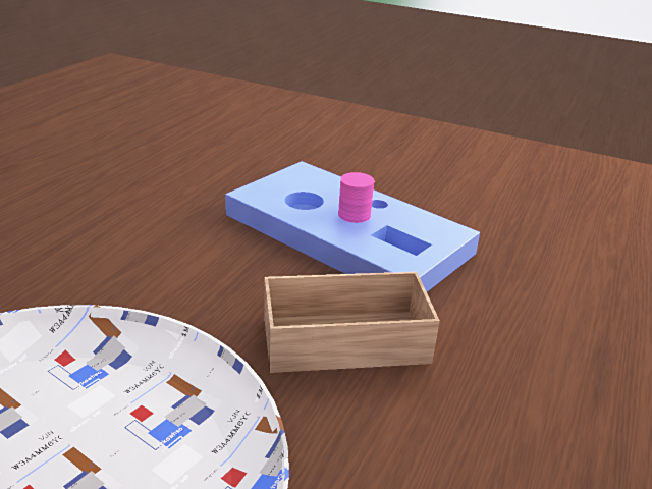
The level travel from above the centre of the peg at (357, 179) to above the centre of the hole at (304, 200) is 0.045m.
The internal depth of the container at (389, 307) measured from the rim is 0.031m.
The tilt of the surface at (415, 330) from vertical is 0°.
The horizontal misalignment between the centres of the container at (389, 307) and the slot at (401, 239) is 0.104m.
